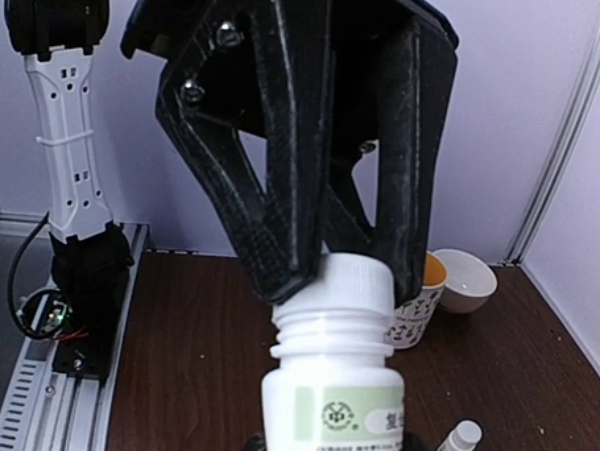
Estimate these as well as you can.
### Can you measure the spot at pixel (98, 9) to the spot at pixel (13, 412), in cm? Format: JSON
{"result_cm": 42.7}

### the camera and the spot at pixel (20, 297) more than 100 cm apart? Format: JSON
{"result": false}

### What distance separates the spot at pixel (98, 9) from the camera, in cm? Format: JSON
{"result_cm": 36.6}

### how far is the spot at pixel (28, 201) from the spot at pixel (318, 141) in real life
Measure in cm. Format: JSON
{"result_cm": 73.7}

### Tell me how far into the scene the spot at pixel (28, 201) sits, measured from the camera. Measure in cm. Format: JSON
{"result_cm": 65.9}

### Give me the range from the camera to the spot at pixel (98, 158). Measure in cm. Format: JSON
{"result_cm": 65.1}

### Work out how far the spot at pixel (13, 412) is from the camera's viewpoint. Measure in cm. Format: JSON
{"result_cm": 39.5}

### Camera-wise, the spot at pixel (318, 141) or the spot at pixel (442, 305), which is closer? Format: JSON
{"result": "spot at pixel (318, 141)"}

